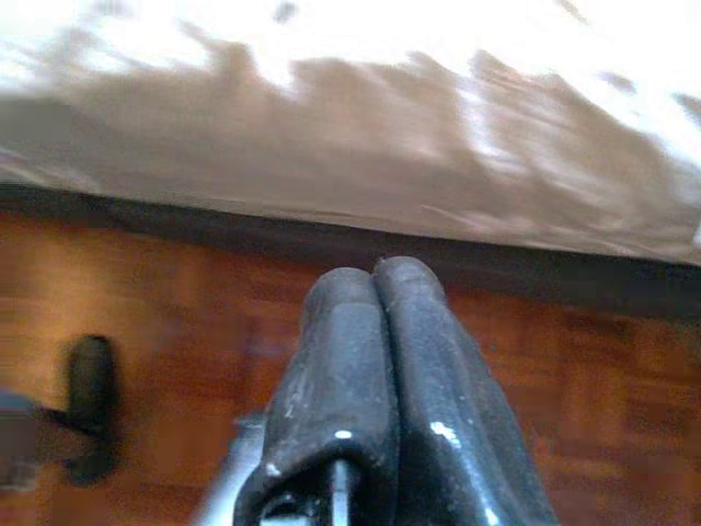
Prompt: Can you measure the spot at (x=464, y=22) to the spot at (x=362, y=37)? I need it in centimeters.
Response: It's about 6.1 cm.

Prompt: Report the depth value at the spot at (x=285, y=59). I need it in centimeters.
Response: I'd estimate 26.6 cm.

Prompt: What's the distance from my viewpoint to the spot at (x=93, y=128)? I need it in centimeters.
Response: Depth: 30.9 cm.

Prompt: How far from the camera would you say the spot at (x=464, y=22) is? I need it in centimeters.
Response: Estimated at 25.7 cm.

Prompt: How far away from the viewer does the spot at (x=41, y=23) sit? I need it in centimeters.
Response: Around 25.3 cm.

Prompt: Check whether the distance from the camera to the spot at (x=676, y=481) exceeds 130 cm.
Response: No

